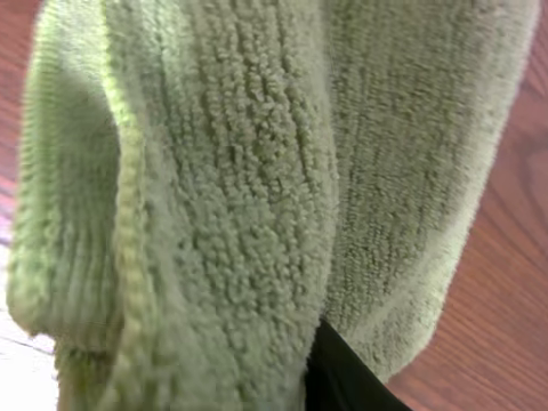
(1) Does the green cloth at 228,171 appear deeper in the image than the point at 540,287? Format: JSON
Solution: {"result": false}
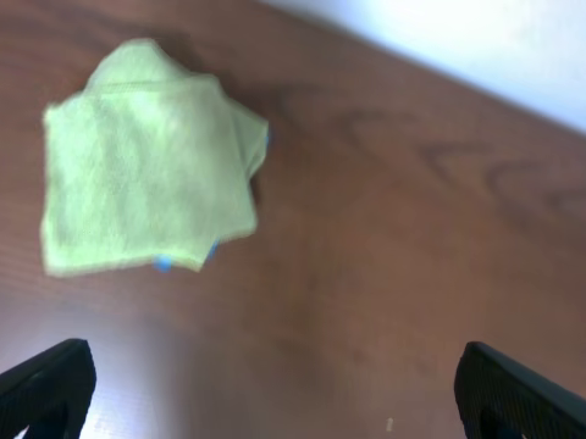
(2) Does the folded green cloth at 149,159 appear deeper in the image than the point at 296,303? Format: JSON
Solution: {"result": false}
